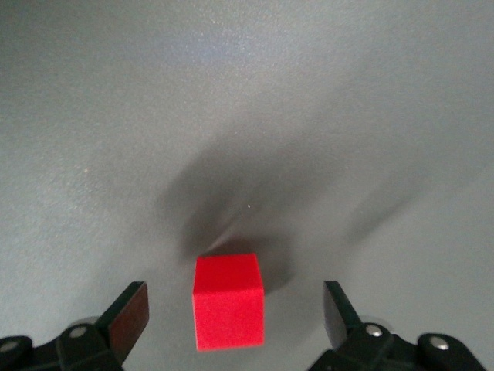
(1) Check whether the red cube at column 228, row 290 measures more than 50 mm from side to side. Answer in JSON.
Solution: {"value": false}
